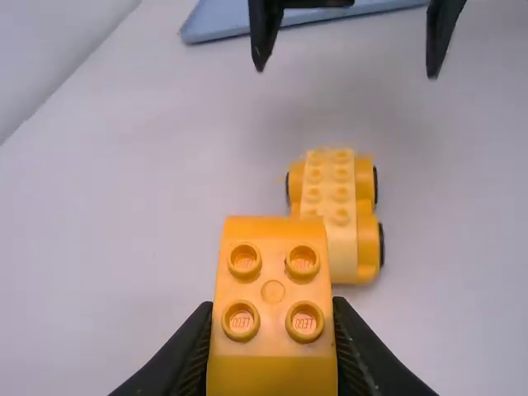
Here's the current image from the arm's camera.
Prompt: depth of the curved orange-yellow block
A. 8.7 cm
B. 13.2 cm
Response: A

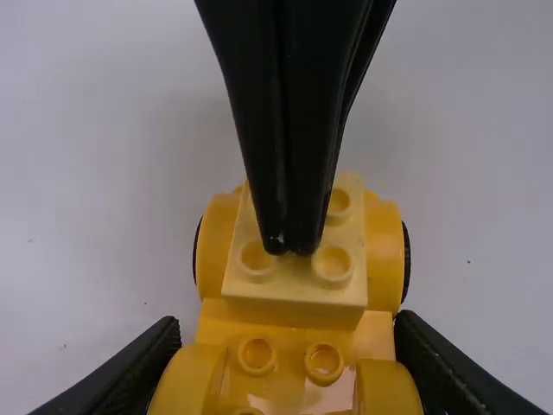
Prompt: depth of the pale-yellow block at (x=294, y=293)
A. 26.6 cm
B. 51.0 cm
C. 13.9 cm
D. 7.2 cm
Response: D

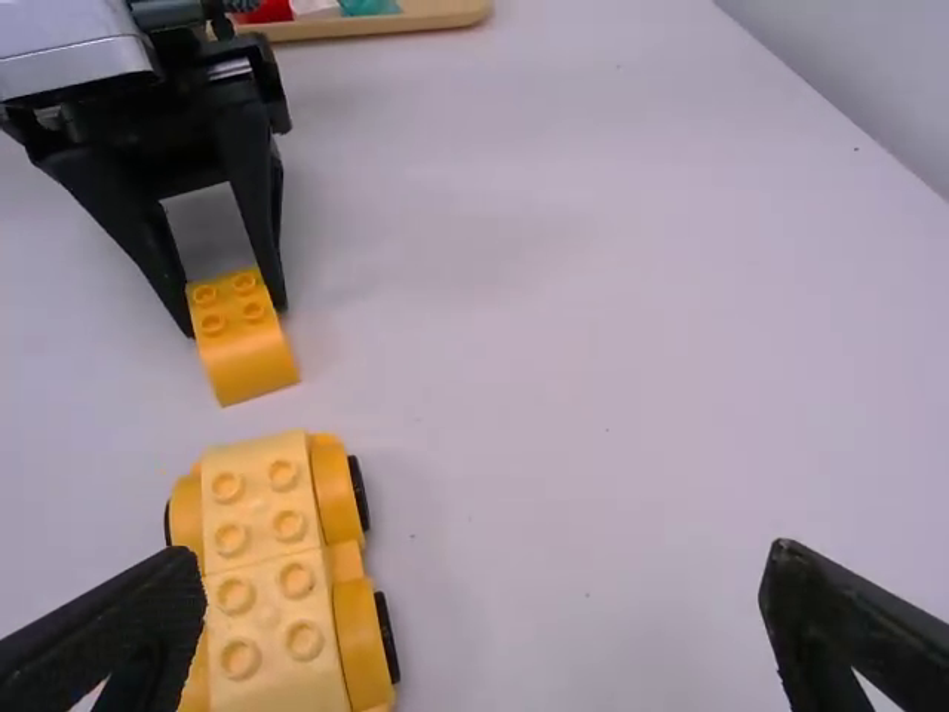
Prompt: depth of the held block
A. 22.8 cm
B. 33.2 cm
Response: A

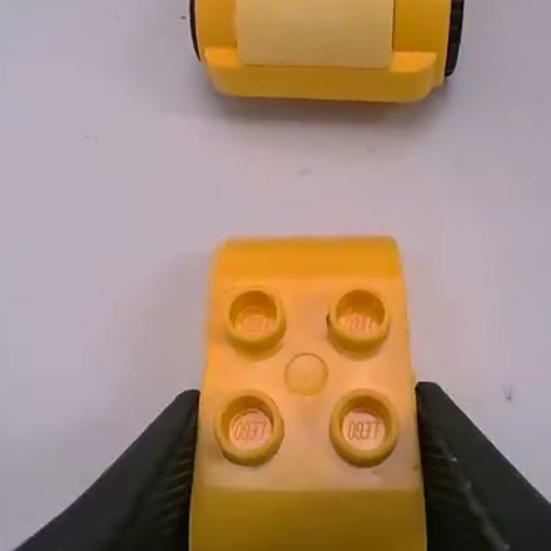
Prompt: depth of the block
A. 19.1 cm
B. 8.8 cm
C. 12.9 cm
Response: B

